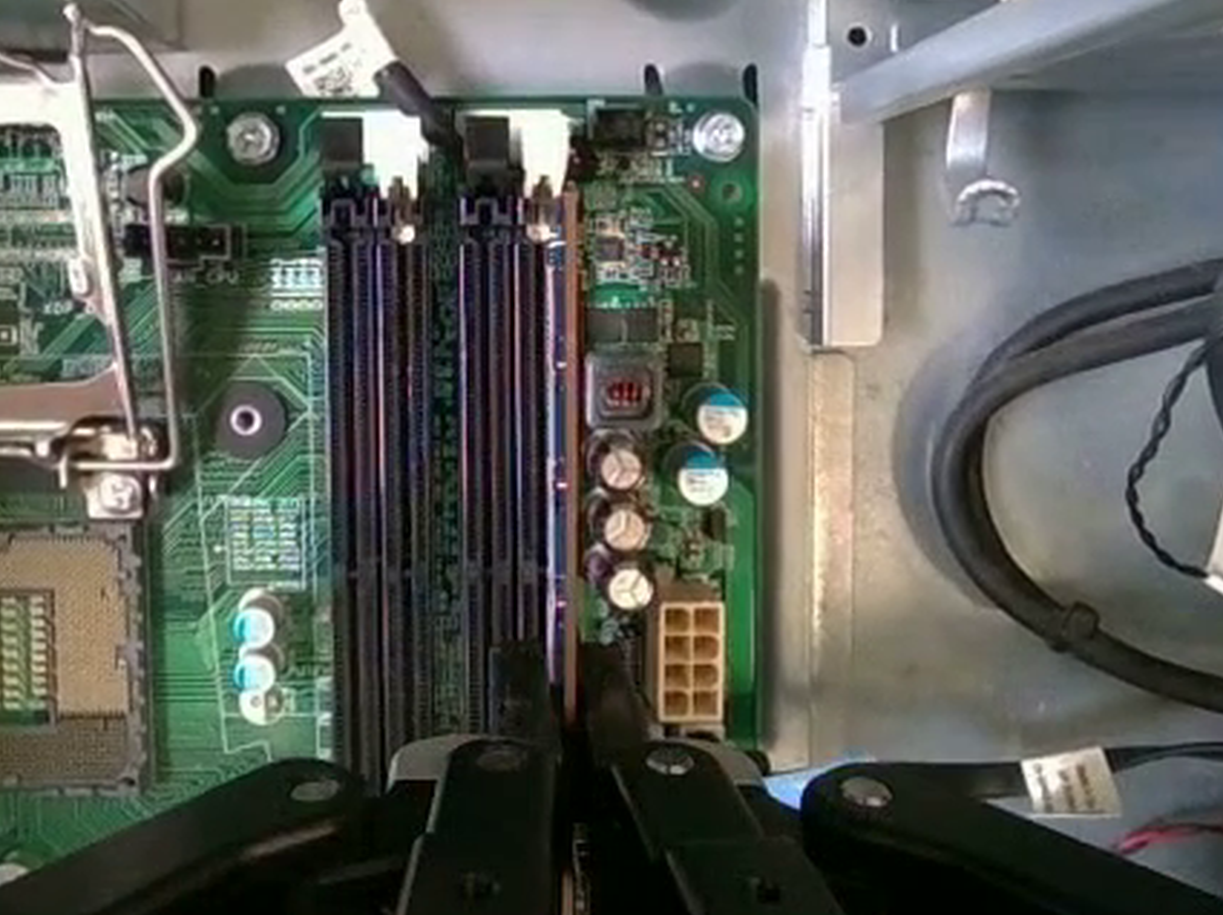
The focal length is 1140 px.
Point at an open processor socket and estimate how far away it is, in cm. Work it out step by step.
Position in the image: (7, 643)
Edge pixels: (8, 534), (12, 788)
Size in pixels = sqrt((12 - 8)^2 + (788 - 534)^2) = 254 px
Physical size ≈ 4.1 cm
Depth = focal length * physical size / size in pixels = 1140 * 4.1 / 254 = 18.4 cm
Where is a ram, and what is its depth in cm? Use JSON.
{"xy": [568, 433], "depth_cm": 17.0}
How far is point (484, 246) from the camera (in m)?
0.170
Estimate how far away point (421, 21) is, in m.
0.185
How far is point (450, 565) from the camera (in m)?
0.175
